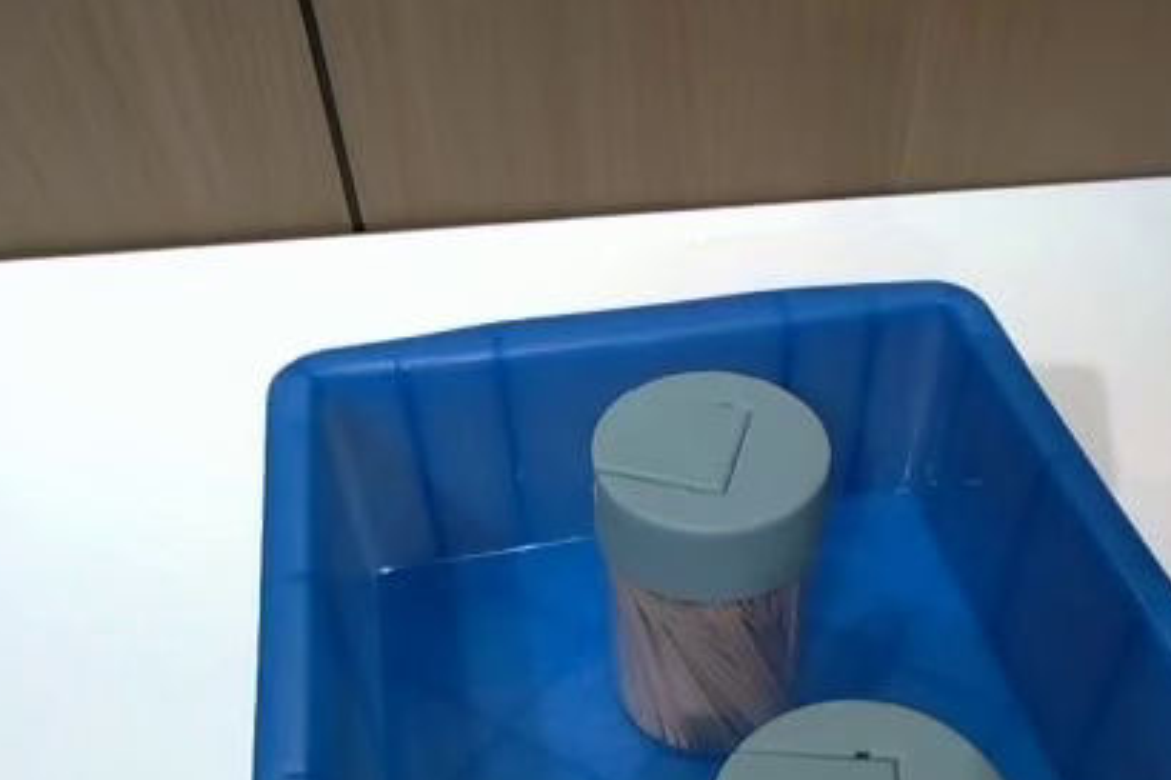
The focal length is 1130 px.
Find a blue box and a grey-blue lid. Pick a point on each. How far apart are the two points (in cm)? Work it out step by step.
Blue box: at (446, 735), depth ≈ 27.4 cm
Grey-blue lid: at (712, 461), depth ≈ 22.5 cm
Difference in the image plane ≈ 9.3 cm
Depth difference = 27.4 − 22.5 = 4.9 cm
Straight-line distance = √(difference in the image plane² + depth difference²) = √(9.3² + 4.9²) = 10.5 cm
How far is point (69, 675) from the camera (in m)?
0.288
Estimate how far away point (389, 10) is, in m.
0.382
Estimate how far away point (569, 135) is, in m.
0.429
